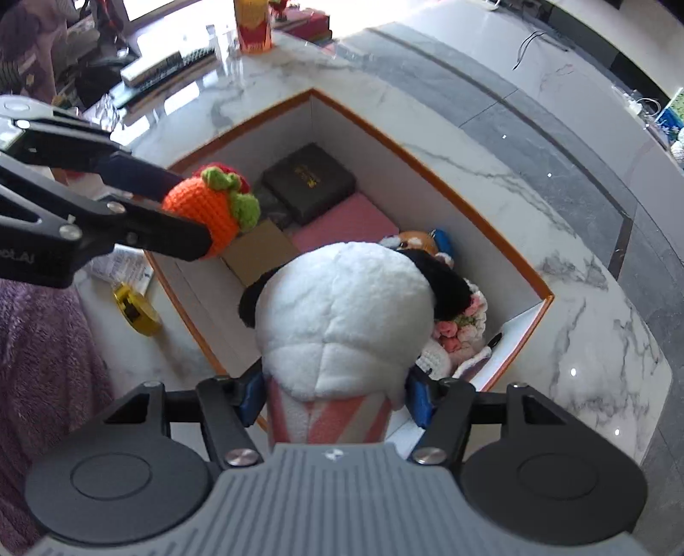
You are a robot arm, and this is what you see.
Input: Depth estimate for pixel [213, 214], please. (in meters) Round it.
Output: It's about 0.14 meters away.
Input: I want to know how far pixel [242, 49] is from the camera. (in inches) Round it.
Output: Approximately 19 inches.
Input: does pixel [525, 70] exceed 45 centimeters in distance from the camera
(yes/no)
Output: yes
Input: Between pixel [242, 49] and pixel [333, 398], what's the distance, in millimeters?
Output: It comes to 649 millimeters.
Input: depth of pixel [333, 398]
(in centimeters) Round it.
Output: Its depth is about 11 centimeters.
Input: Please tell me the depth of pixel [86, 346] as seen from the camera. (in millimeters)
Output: 261 millimeters, roughly.
